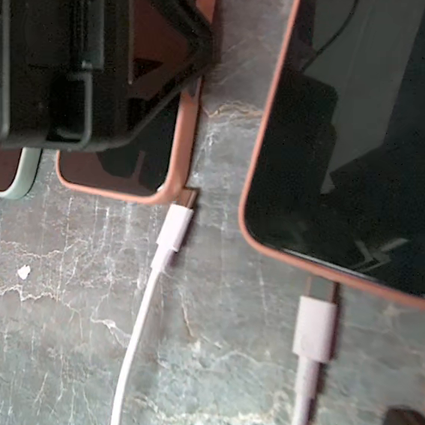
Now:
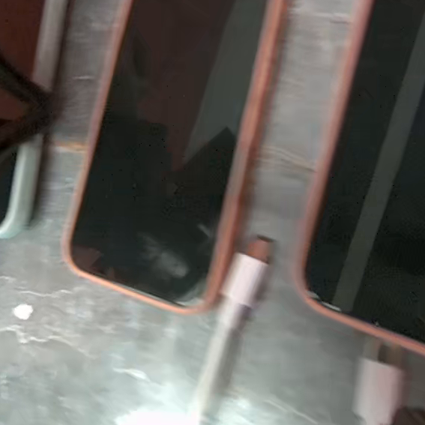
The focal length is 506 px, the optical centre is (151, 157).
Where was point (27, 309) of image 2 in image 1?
[26, 270]
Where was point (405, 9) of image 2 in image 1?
out of view
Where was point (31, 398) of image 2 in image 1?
[26, 350]
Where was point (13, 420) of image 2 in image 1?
[10, 370]
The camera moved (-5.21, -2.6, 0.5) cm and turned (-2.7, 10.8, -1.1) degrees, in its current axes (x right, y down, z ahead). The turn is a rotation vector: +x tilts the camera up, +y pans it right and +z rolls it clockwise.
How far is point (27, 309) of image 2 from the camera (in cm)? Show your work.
Match in image 1: (26, 270)
Lens distortion: small, but non-square pixels can throw off triangulation
Estimated depth ≈ 23.4 cm
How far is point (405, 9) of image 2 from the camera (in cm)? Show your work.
Match in image 1: out of view, so can't triangulate
Estimated depth ≈ 17.8 cm
